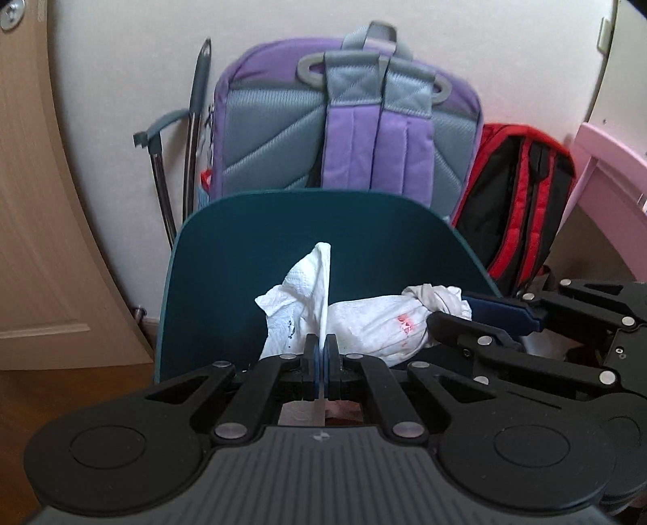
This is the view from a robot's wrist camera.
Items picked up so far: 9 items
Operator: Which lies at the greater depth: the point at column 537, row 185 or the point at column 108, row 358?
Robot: The point at column 108, row 358
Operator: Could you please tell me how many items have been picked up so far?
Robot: 9 items
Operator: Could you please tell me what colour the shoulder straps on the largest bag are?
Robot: The shoulder straps are purple and grey.
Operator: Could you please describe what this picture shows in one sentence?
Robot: A black gripper reaches toward crumpled white cloth-like items in an open container, with two bags resting against a pale wall behind it.
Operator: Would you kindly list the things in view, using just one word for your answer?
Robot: Backpacks
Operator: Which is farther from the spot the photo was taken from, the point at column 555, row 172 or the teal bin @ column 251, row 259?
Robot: The point at column 555, row 172
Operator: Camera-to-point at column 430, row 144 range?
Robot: 26.2 cm
